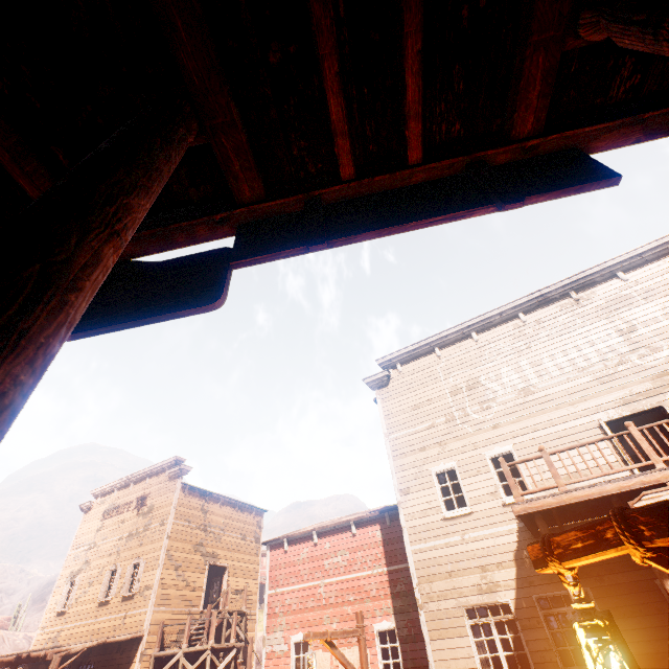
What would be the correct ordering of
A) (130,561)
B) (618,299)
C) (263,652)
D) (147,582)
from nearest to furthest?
1. (618,299)
2. (263,652)
3. (147,582)
4. (130,561)

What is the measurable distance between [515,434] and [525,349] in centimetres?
348

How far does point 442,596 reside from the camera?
10.2 metres

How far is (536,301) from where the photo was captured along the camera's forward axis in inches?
547

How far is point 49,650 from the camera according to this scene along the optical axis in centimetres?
1309

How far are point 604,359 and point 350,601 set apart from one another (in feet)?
45.0

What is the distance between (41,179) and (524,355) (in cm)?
1452

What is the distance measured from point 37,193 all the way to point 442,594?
515 inches

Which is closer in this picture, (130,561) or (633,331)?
(633,331)

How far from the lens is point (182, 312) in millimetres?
1608

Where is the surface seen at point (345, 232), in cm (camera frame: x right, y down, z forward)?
(6, -52, 171)

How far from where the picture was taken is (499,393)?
12.8 meters

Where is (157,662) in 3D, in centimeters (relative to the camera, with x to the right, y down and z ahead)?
(-848, 1568, 1600)

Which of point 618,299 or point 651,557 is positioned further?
point 618,299

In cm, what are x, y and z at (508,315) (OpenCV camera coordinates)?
(744, -83, 1430)

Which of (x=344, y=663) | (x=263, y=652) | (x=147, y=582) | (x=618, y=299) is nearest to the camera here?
(x=344, y=663)

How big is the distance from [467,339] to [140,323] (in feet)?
48.7

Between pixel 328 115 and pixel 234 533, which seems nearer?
pixel 328 115

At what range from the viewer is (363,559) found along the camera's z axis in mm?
14672

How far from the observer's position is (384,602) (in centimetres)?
1338

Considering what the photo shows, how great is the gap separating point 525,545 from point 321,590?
949 centimetres

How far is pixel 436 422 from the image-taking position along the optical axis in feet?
43.9

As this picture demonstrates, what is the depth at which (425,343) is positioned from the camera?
15.5 meters
